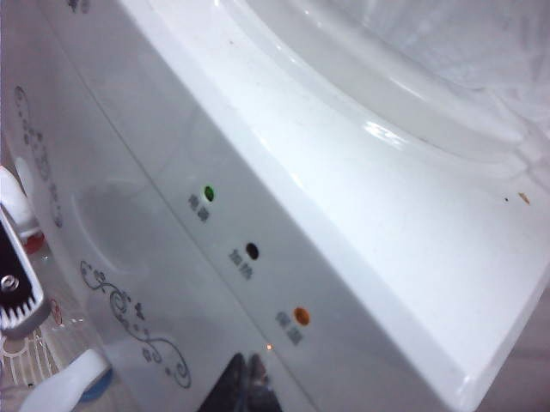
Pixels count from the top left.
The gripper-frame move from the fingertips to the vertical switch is 9.8 cm left, 9.1 cm down and 5.1 cm forward.
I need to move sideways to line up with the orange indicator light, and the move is 1.5 cm right.
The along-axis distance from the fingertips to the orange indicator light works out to 1.6 cm.
